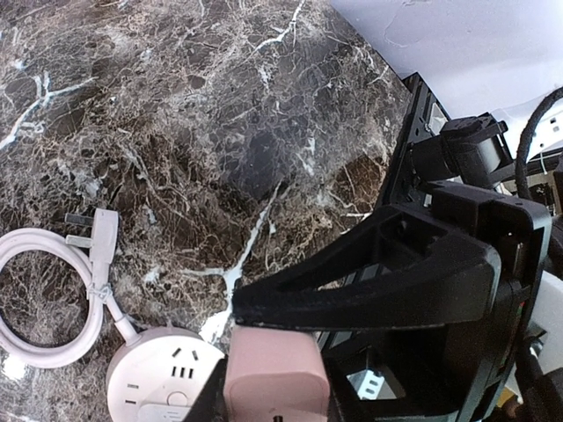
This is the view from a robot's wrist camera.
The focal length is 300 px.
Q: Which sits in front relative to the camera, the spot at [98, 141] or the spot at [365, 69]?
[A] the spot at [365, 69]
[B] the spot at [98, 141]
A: [B]
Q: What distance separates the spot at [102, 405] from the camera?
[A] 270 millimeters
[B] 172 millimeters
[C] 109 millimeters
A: [B]
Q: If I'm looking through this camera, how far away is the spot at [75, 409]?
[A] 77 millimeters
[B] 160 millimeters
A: [B]
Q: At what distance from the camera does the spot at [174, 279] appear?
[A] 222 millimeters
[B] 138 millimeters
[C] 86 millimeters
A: [A]
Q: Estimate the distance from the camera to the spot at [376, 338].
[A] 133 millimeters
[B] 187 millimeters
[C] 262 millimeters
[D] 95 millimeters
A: [A]
